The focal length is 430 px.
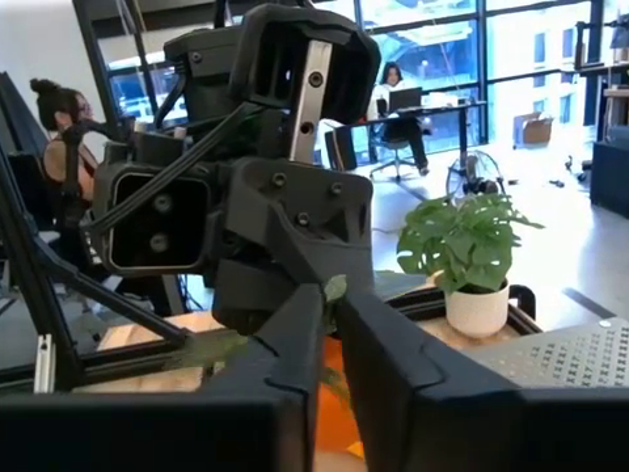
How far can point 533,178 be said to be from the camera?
4094mm

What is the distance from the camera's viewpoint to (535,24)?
432.9 cm

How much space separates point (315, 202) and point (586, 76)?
481.2 cm

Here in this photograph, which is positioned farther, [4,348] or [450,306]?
[4,348]

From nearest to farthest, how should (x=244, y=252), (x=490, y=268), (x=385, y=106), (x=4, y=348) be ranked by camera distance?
(x=244, y=252), (x=490, y=268), (x=4, y=348), (x=385, y=106)

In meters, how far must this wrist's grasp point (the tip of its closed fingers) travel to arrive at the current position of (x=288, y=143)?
0.090

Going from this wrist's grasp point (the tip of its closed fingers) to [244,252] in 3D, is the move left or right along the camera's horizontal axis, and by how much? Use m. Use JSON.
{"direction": "left", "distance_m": 0.036}

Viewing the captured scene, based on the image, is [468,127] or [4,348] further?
[468,127]

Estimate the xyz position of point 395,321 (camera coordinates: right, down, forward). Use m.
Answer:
(0.015, 0.016, 0.082)

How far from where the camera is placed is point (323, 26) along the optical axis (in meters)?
0.168

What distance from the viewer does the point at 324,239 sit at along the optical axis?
0.154 m

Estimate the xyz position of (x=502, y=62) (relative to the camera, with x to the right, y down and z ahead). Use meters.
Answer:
(1.938, -1.794, 4.463)

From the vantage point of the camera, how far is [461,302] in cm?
66.2

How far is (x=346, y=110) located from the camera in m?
0.193

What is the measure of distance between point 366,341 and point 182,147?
0.480ft

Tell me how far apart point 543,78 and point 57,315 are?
16.487 feet

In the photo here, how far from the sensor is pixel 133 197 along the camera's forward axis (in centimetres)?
17.9

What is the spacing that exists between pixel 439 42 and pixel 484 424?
195.89 inches

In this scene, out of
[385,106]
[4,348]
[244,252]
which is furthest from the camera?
[385,106]

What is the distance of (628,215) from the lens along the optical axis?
307.0cm

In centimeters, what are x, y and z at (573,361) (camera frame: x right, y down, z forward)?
(24.0, 11.6, 40.5)

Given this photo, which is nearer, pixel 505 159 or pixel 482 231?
pixel 482 231

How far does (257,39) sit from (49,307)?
25.26 inches

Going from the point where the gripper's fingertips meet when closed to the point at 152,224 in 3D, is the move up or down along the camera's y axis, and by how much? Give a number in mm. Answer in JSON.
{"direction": "up", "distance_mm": 23}

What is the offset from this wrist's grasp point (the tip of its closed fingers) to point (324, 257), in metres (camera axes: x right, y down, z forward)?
(-0.003, -0.011, 0.034)

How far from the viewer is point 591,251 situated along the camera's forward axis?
2.719 m

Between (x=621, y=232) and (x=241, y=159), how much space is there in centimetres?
341.7
